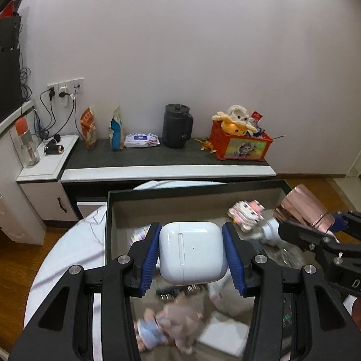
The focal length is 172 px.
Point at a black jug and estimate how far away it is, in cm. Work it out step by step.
Location: (176, 126)
Opposite edges: (162, 125), (192, 128)
Apparent size = √((192 − 162)² + (128 − 125)²) = 30 px
True size ≈ 16.4 cm
Depth = focal length × true size ÷ apparent size = 172 × 16.4 ÷ 30 = 94.0 cm
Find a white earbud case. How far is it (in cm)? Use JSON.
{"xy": [193, 253], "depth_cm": 9.8}
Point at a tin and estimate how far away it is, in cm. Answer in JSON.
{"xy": [303, 208], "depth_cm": 14.2}
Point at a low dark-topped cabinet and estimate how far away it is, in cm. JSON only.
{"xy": [153, 158], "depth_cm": 86.5}
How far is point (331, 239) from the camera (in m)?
0.091
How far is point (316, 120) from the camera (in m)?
1.170
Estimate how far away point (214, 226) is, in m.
0.111
